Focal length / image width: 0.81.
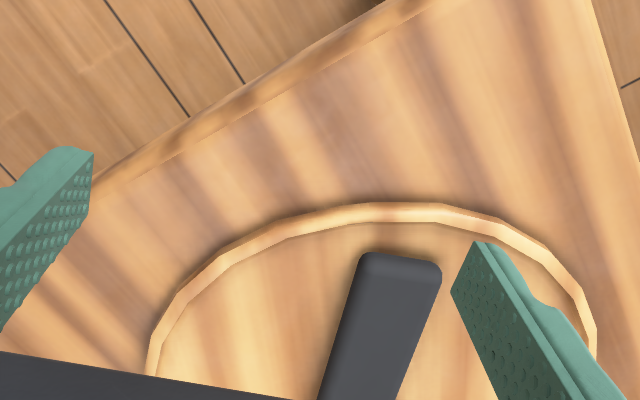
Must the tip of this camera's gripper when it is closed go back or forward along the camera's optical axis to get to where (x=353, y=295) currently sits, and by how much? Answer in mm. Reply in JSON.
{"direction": "forward", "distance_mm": 144}

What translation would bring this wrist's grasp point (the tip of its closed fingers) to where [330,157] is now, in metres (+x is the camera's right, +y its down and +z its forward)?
(0.015, -0.031, 0.129)

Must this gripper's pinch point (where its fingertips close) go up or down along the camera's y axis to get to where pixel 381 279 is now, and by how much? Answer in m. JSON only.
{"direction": "down", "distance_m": 0.036}

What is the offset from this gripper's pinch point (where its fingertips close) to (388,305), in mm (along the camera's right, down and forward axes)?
(49, 52, 144)

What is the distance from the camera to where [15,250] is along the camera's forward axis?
9.9 cm

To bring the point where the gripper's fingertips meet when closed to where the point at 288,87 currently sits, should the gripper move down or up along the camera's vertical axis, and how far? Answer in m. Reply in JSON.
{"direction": "up", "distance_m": 0.065}

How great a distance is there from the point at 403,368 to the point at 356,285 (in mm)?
69

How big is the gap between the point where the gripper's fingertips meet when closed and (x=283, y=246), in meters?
0.145

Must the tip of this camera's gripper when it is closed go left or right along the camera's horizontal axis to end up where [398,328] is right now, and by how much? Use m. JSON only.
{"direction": "right", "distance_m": 0.056}

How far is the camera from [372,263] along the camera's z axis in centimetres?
28.7

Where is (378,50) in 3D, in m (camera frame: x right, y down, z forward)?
(0.029, -0.074, 0.257)

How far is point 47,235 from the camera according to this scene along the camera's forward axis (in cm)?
11.7

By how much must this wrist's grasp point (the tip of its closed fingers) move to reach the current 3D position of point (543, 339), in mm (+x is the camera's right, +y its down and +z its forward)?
(60, 24, -34)

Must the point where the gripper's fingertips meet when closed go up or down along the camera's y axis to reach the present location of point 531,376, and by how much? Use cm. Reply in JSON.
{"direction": "down", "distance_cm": 3.1}

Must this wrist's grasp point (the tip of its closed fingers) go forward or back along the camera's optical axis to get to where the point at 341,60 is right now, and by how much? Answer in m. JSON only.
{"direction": "forward", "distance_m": 0.107}

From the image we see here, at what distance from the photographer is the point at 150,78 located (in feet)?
3.277

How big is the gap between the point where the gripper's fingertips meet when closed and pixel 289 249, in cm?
14.6

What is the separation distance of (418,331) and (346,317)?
0.044 m

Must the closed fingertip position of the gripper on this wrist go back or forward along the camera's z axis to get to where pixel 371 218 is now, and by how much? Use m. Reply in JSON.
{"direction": "forward", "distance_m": 0.130}

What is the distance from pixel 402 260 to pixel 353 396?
100 millimetres
